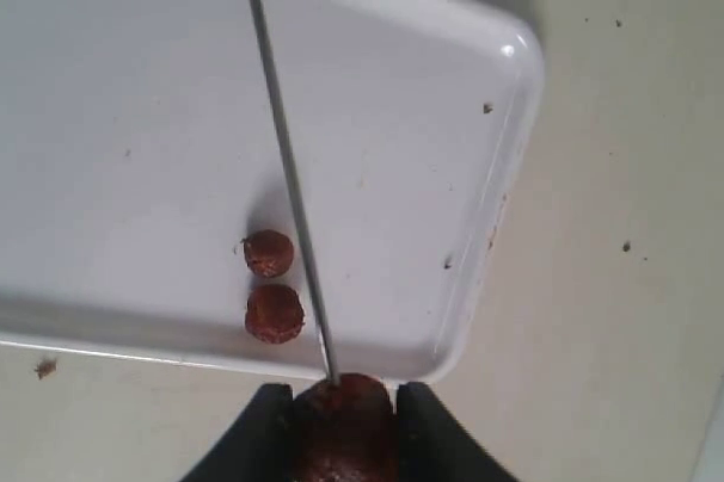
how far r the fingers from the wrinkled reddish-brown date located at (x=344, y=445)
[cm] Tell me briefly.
Roughly 1.0cm.
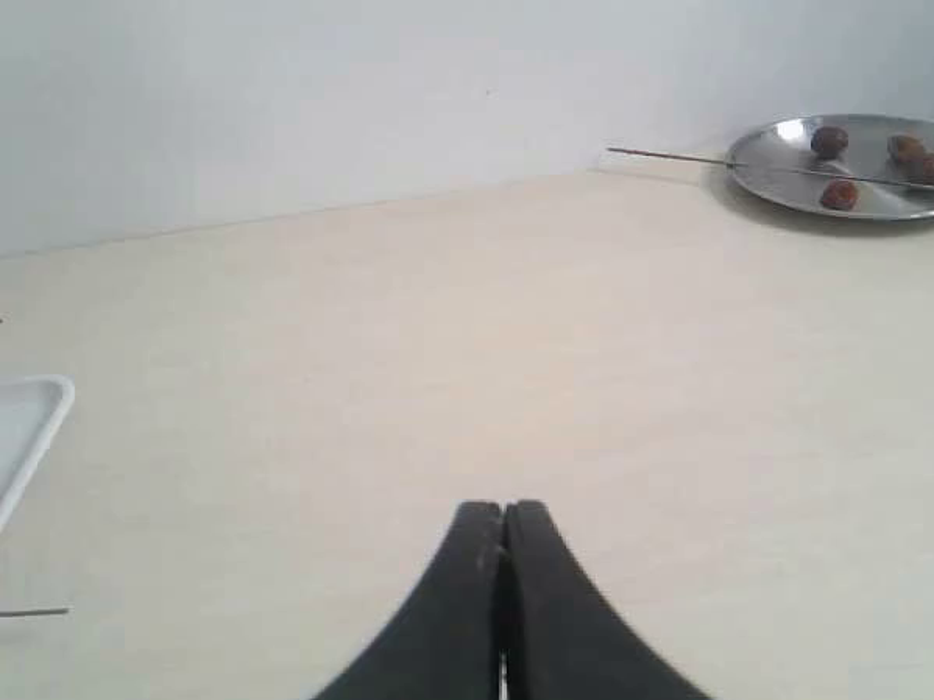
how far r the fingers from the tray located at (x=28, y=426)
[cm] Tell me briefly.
Roughly 39.3cm.
